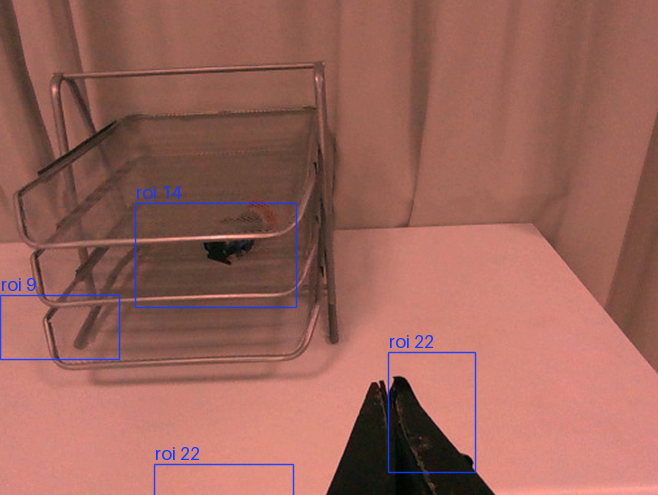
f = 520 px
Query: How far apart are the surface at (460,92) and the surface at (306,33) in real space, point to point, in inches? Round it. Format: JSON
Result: {"value_in": 8}
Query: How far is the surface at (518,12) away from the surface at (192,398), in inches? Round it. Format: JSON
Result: {"value_in": 22}
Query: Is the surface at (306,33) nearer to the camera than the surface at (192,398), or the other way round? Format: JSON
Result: {"value": "surface at (192,398)"}
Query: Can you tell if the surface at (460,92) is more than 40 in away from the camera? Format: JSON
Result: {"value": false}
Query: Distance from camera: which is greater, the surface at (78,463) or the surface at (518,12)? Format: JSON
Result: {"value": "surface at (518,12)"}
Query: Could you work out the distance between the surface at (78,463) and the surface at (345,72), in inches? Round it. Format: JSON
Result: {"value_in": 20}
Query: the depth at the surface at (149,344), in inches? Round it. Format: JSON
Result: {"value_in": 22}
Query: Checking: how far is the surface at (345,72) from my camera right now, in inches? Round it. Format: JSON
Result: {"value_in": 25}
